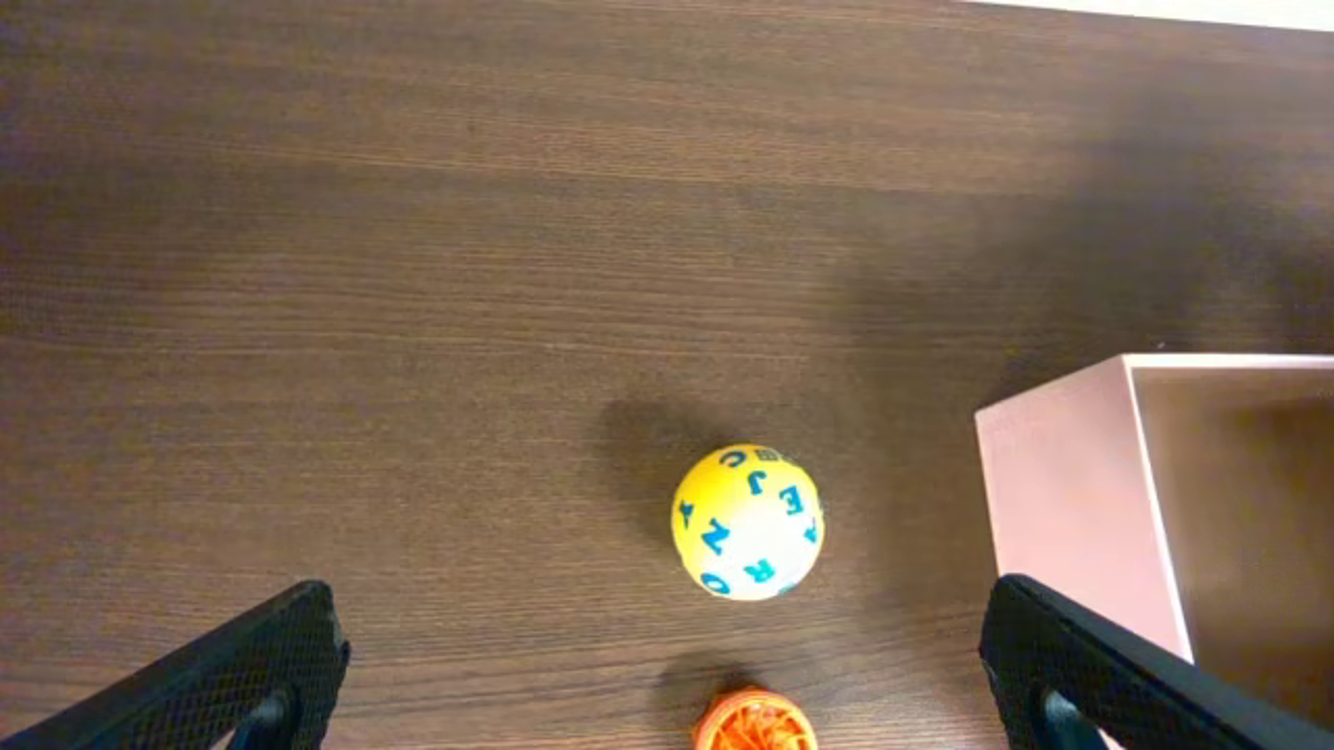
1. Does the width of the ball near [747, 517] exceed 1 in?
yes
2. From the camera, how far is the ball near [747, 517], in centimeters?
about 27.0 cm
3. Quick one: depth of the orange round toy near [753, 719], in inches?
about 11.3 in
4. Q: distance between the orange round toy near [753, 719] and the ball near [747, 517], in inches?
about 3.6 in
